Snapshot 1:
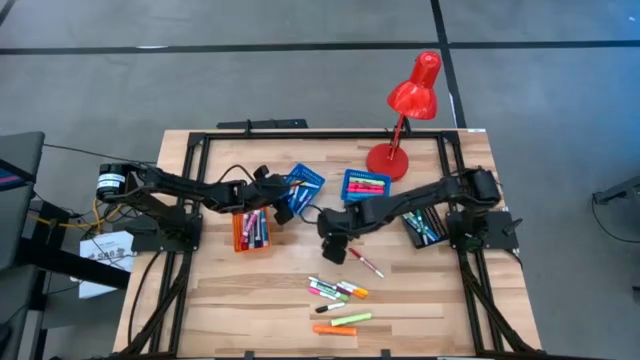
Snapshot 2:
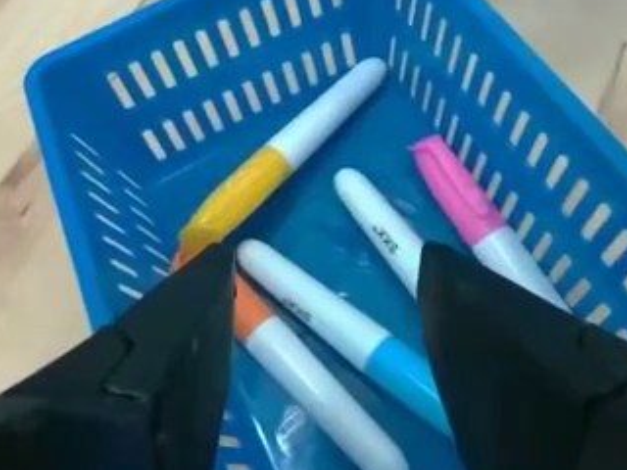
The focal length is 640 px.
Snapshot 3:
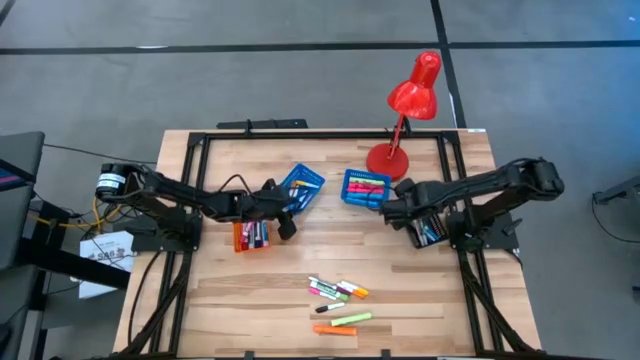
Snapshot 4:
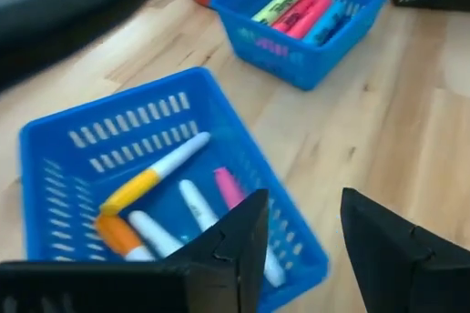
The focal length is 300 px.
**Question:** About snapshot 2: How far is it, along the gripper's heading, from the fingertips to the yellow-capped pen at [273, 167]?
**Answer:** 8 centimeters

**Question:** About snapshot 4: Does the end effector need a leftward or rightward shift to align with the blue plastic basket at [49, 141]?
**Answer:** left

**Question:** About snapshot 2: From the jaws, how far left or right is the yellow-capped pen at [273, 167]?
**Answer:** 1 centimeter to the left

